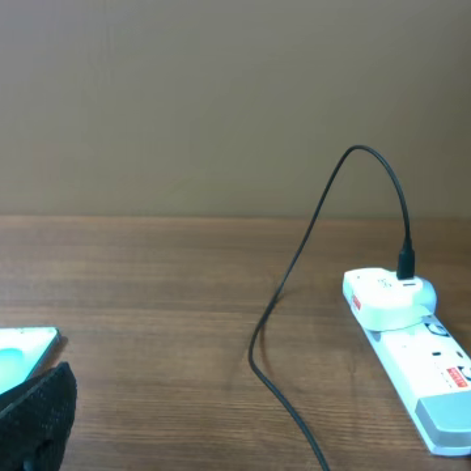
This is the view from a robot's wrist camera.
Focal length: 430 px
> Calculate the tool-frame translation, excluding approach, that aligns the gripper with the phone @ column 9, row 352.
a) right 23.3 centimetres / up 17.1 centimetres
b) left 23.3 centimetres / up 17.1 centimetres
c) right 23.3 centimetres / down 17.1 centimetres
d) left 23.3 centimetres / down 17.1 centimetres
d) left 23.3 centimetres / down 17.1 centimetres
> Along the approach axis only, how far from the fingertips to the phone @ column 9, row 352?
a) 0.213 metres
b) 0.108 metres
a) 0.213 metres
